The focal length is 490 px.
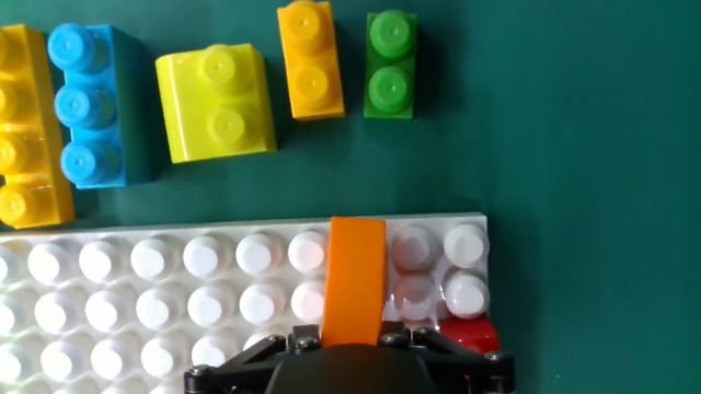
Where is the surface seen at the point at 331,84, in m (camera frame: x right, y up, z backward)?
(-0.013, 0.067, -0.278)

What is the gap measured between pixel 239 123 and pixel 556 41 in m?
0.212

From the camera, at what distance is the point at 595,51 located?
0.325m

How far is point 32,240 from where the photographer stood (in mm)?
312

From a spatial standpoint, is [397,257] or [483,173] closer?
[397,257]

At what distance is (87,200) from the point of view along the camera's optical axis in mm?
339

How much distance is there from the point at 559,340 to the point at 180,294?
25.7 cm

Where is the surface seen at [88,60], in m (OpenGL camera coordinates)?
(-0.149, 0.080, -0.277)

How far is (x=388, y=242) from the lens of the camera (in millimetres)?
307

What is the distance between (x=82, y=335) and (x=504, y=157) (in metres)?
0.297

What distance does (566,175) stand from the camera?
0.333 m

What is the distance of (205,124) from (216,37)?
7.1 centimetres

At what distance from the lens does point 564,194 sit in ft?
1.098

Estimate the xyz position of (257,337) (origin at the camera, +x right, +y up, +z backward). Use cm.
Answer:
(-6.1, -8.4, -31.1)

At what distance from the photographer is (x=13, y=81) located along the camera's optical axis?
308mm

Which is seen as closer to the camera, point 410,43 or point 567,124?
point 410,43

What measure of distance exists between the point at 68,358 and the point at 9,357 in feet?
0.124

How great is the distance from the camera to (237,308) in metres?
0.315

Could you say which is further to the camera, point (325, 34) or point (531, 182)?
point (531, 182)

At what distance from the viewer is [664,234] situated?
33.7cm

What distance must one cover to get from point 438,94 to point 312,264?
139 millimetres
